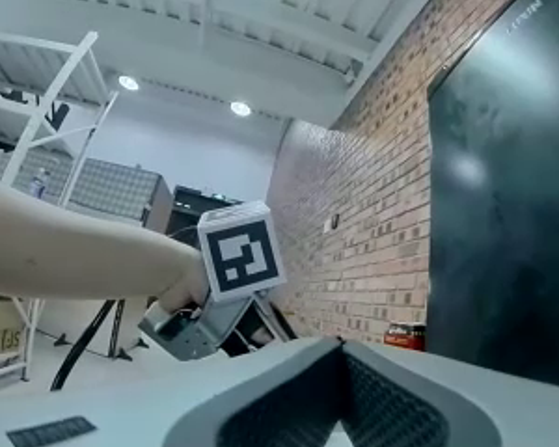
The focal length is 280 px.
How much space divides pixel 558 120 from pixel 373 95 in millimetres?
1679

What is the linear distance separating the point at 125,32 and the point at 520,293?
9.680ft

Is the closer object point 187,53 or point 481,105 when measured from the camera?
point 481,105

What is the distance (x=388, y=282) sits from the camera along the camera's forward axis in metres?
1.04

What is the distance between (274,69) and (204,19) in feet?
2.28

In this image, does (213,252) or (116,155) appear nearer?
(213,252)

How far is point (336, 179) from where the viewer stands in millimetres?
1973

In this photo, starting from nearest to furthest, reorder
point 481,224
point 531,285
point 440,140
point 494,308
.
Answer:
point 531,285
point 494,308
point 481,224
point 440,140

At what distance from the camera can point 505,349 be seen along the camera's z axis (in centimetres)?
16.5

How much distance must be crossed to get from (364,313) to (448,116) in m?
1.04

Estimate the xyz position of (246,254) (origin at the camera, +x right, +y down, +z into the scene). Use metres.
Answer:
(-0.027, 0.026, 0.239)

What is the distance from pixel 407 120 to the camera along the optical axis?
1135mm

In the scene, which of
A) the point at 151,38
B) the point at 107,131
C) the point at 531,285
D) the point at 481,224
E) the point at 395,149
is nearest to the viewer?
the point at 531,285

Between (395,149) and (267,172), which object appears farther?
(267,172)

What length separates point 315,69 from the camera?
7.383 ft

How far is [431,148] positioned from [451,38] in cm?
97.4

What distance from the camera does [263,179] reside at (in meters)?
5.82

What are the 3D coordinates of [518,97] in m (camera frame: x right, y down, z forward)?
(0.215, -0.116, 0.183)

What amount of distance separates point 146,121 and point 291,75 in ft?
14.27

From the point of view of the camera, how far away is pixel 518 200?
7.01 inches

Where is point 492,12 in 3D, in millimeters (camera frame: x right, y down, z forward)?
(707, -748, 639)

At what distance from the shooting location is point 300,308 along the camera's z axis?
7.008 ft

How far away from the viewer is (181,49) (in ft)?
6.97
